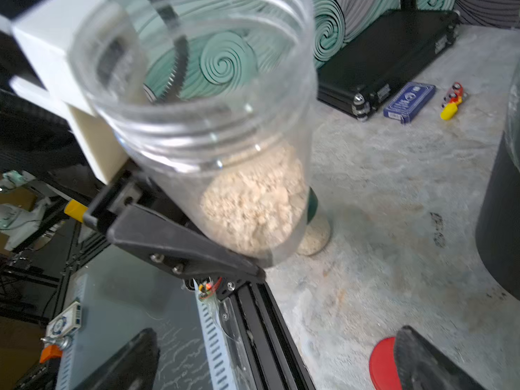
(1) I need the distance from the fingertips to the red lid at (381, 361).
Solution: 26.9 cm
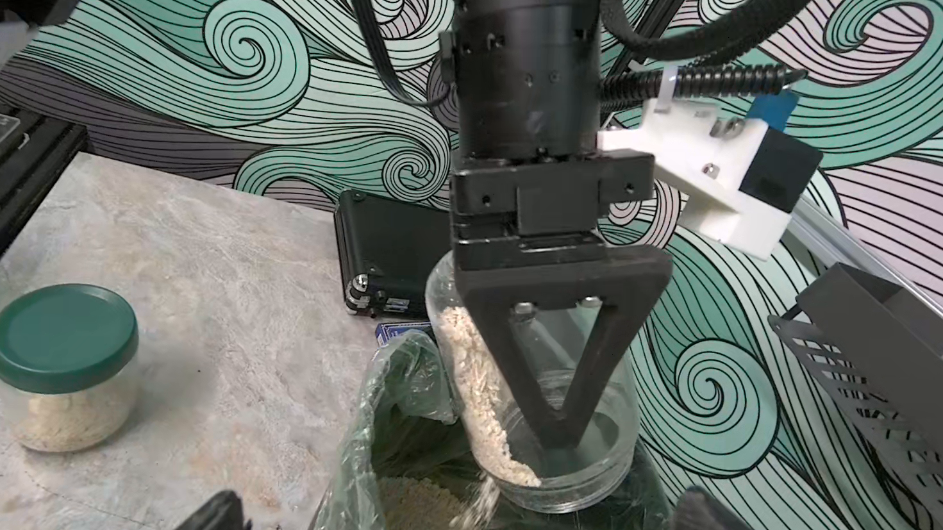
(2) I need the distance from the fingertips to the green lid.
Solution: 35.3 cm
